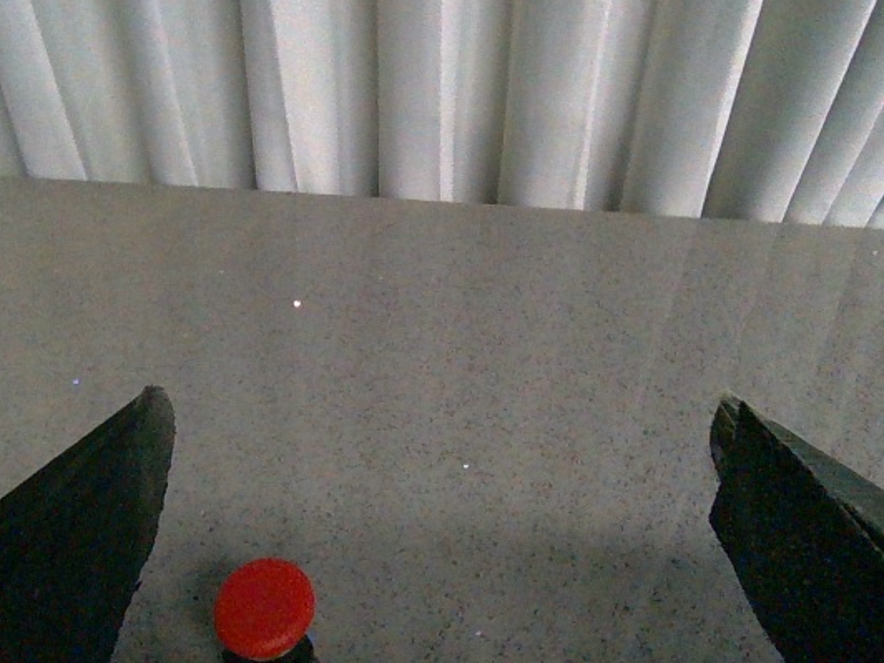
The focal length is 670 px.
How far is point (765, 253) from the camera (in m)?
0.63
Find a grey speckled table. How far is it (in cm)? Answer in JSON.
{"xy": [509, 366], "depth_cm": 47.5}
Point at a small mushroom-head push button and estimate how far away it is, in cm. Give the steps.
Location: (265, 607)
Endpoints: (213, 613), (314, 608)
Size in pixels = sqrt((314 - 213)**2 + (613 - 608)**2) = 101 px
Real size ~ 3.7 cm
Distance = focal length * real size / size in pixels = 670 * 3.7 / 101 = 24.5 cm
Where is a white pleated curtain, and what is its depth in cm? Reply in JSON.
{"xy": [378, 15], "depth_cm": 62.5}
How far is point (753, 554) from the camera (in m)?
0.09
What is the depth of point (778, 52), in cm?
58.4
